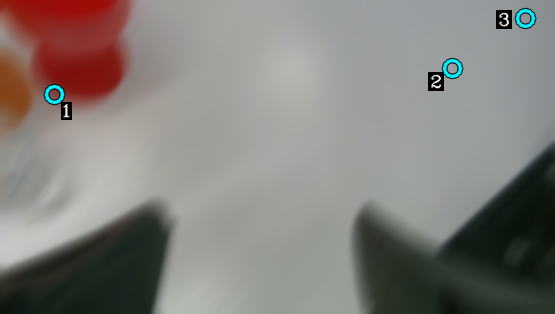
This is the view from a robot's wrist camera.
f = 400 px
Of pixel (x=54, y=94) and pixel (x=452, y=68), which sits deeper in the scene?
pixel (x=452, y=68)
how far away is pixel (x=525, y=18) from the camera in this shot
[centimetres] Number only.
56.9
